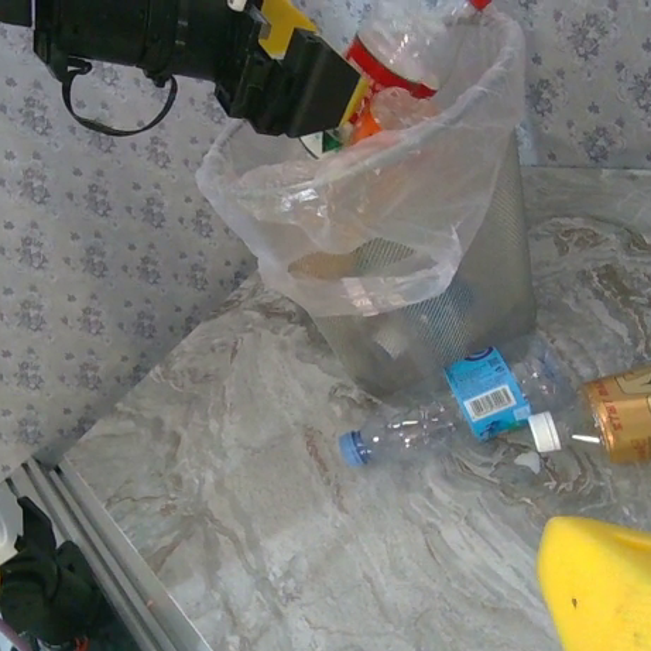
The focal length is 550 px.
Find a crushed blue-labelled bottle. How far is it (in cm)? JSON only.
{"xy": [496, 389], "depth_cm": 44.6}
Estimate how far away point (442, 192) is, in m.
0.376
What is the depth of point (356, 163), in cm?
34.7
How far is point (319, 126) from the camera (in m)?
0.362
